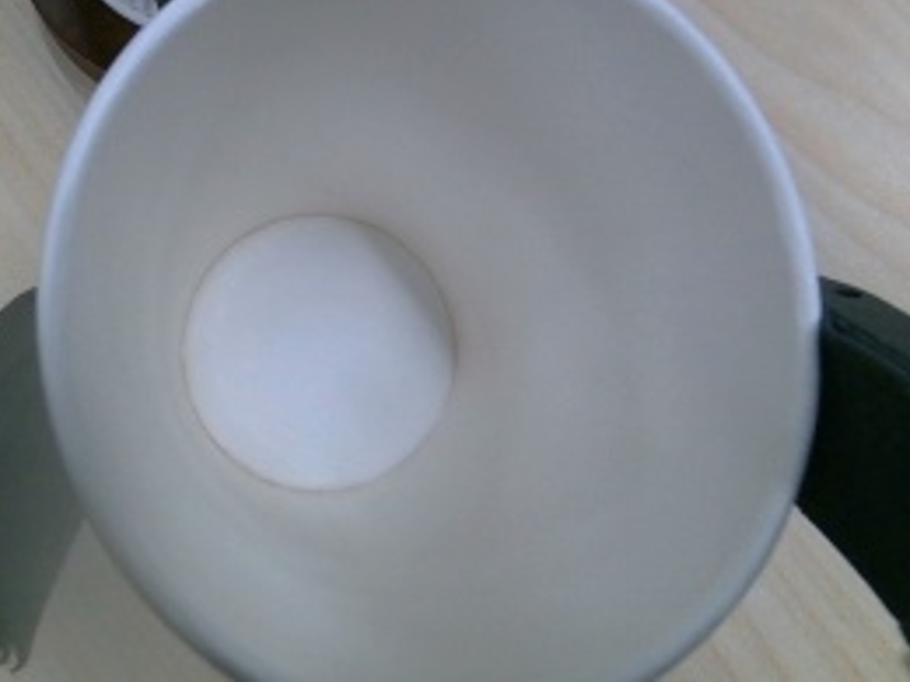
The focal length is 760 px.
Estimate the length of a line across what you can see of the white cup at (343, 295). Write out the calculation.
Actual span ≈ 7.2 cm
Edge pixels: (43, 295), (813, 295)
Span in the image = 813 - 43 = 770 px
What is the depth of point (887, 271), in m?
0.179
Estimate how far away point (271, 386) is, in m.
0.154
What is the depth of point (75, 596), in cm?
15.0
